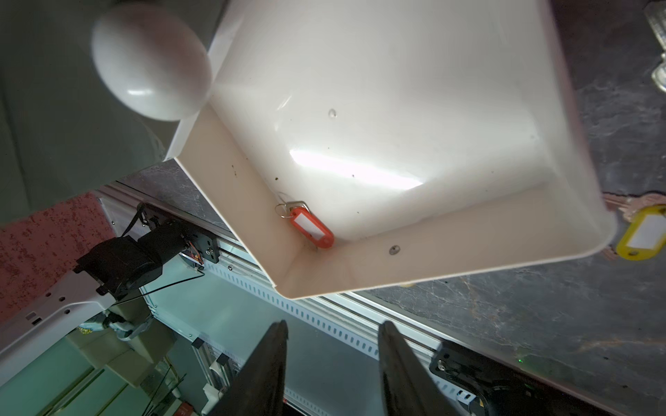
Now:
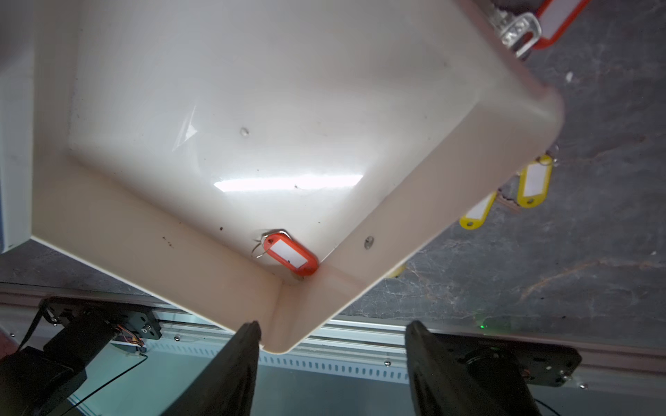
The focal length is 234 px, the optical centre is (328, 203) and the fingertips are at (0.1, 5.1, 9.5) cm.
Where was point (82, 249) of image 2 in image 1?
[194, 171]
